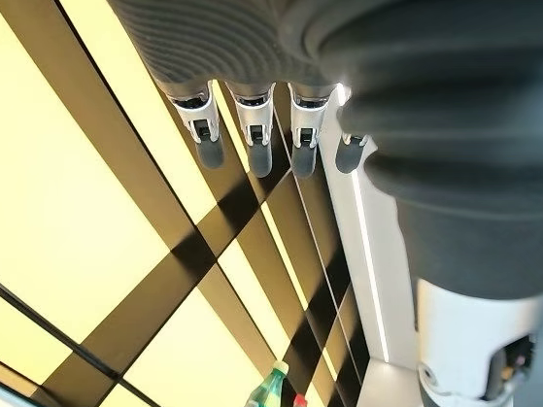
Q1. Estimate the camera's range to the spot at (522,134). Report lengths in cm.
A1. 5.0

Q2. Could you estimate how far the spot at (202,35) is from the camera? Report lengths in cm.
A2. 7.6

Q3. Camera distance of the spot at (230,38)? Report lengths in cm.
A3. 7.5

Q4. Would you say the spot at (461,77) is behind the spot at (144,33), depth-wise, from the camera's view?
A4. no

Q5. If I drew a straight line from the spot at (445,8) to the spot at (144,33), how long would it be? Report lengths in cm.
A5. 6.6

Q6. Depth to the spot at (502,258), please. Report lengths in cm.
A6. 6.0

